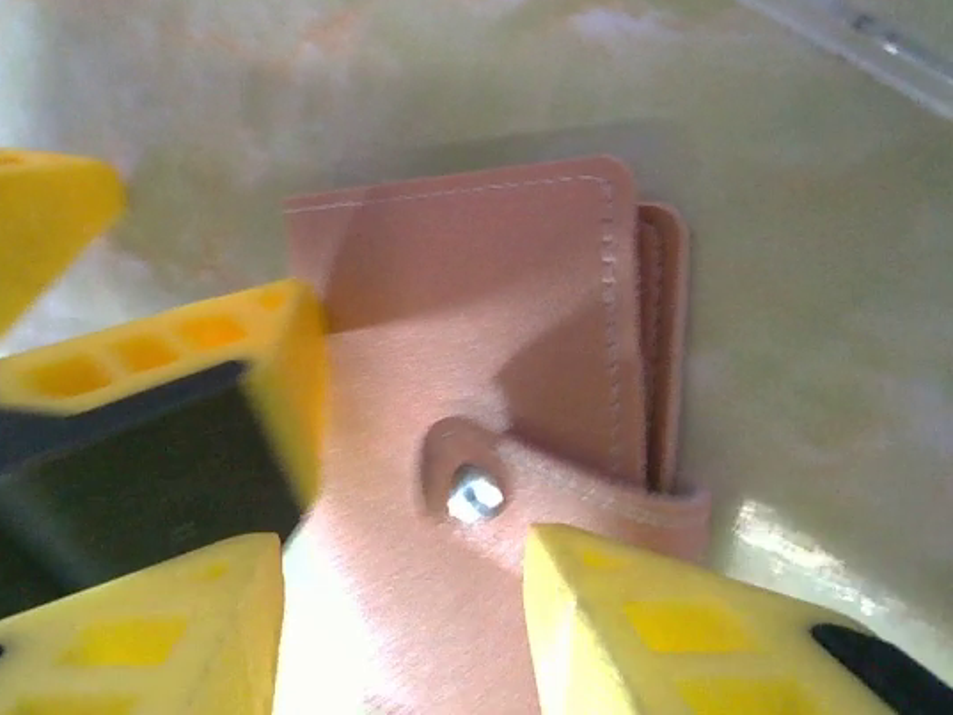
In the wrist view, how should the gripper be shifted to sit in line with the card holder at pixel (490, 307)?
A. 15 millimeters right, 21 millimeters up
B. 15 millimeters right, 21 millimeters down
A. 15 millimeters right, 21 millimeters up
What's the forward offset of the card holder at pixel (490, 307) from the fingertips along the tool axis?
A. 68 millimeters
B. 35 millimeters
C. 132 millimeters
B. 35 millimeters
